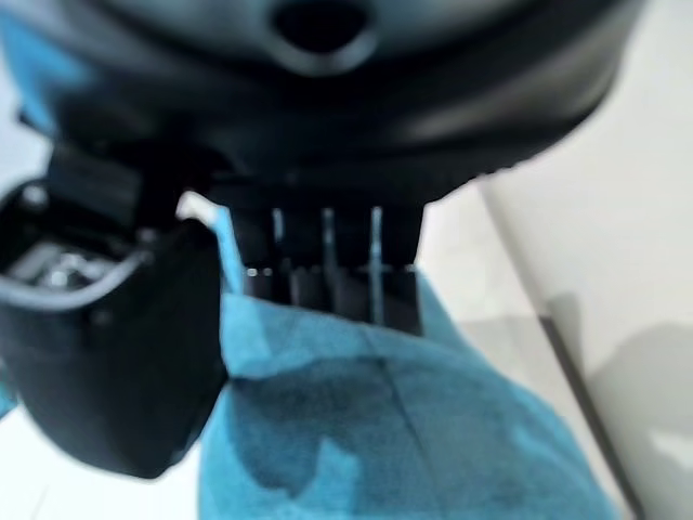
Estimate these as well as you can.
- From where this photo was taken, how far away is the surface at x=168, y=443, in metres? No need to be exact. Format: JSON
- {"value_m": 0.07}
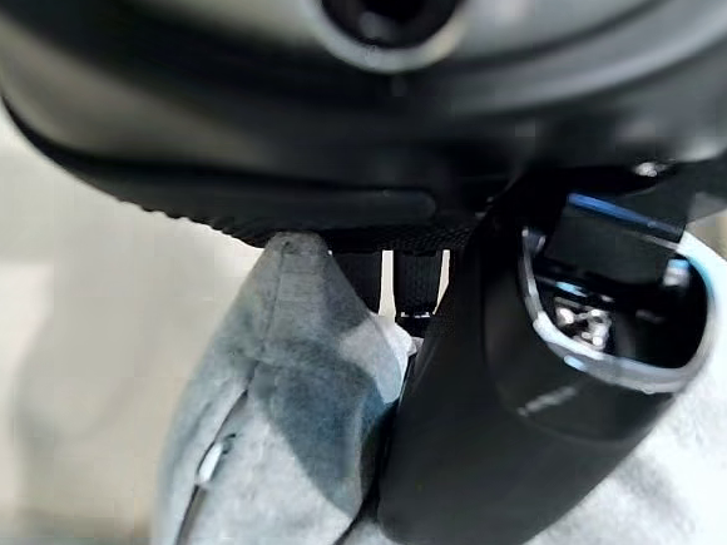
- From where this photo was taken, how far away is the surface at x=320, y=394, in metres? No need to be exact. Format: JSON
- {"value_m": 0.07}
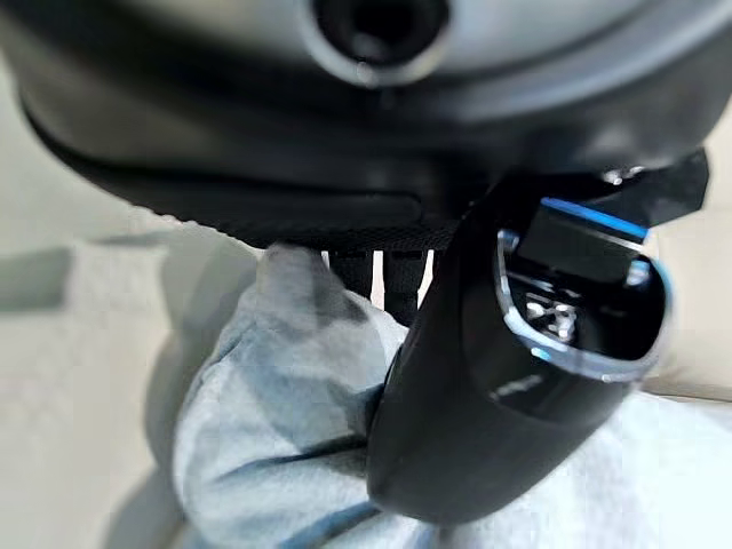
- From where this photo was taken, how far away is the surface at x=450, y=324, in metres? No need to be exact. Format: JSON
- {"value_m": 0.05}
